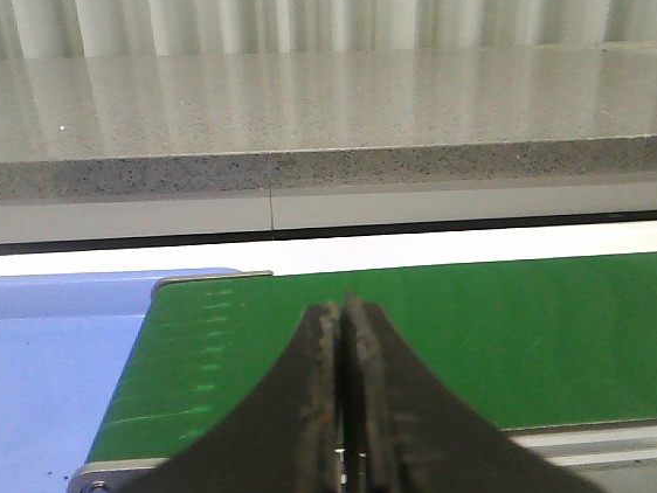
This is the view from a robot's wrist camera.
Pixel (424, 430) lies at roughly 7.3 cm from the camera.
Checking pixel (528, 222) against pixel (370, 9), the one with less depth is pixel (528, 222).
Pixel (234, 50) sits 105.6 cm from the camera.
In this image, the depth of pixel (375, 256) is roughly 54.8 cm.
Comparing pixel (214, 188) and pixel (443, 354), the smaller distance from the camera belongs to pixel (443, 354).
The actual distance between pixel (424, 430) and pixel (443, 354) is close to 24.6 cm.
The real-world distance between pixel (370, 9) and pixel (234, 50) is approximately 26.3 cm.
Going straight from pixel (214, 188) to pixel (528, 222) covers 32.6 cm.
